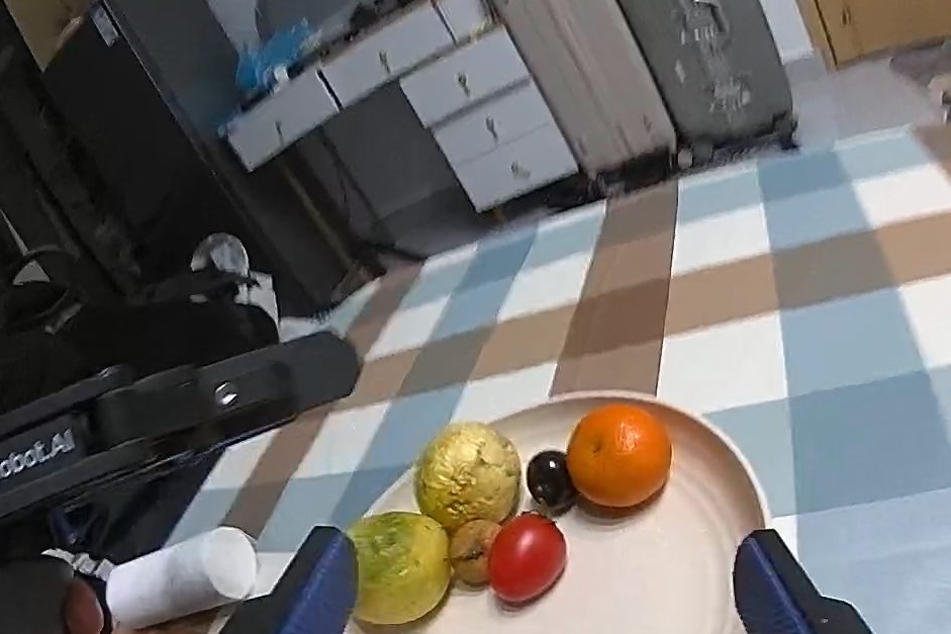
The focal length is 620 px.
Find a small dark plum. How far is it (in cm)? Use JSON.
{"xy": [548, 476], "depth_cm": 26.6}
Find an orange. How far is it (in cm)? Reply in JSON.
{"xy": [619, 454], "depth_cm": 24.4}
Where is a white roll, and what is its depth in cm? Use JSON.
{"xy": [184, 575], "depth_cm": 32.1}
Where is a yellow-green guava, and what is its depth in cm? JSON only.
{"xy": [398, 565], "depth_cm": 24.1}
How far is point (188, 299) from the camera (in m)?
0.839
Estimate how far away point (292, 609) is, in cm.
9.1
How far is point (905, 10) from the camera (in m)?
1.659
